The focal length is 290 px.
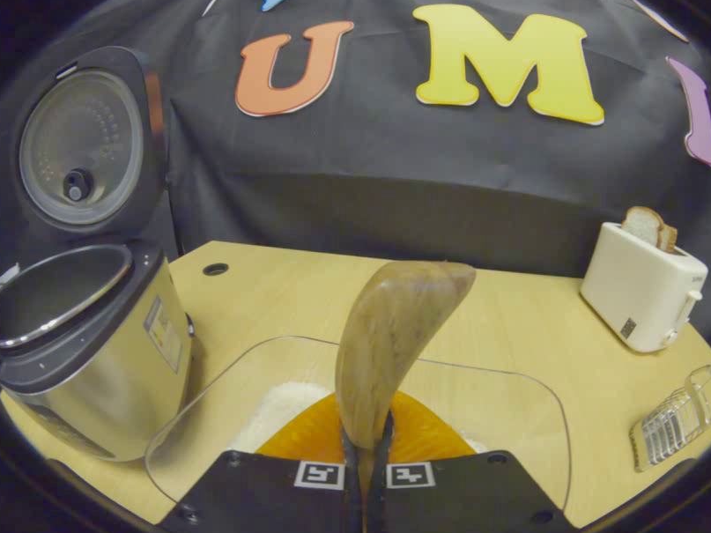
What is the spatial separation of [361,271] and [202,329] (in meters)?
0.305

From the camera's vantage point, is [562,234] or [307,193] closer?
[562,234]

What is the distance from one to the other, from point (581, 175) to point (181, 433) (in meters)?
0.708

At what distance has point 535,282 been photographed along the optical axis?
19.35 inches

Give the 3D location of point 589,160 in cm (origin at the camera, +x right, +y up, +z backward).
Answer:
(42.1, 22.8, -36.5)

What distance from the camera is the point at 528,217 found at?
0.475 metres

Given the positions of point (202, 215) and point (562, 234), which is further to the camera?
point (202, 215)

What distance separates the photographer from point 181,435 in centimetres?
18.5

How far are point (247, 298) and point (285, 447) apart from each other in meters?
0.386

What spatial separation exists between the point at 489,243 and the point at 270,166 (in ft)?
1.749

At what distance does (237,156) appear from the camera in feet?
2.176

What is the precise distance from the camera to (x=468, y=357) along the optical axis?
0.310 meters

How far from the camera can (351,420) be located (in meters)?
0.088

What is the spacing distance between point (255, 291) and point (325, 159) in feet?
1.137

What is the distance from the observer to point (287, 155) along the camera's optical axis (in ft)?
2.019

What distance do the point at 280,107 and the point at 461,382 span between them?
0.703 meters

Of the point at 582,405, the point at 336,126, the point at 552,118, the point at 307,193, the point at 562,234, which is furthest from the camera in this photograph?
the point at 307,193

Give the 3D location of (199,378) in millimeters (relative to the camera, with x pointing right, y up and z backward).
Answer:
(-173, -136, -263)

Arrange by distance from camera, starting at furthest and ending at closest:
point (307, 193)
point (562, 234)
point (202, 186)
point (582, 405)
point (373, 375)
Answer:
point (202, 186) → point (307, 193) → point (562, 234) → point (582, 405) → point (373, 375)

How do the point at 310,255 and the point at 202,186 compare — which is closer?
the point at 310,255

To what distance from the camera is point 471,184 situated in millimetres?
490

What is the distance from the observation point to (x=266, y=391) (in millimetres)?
253

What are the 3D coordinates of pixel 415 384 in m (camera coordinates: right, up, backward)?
(0.062, -0.138, -0.274)
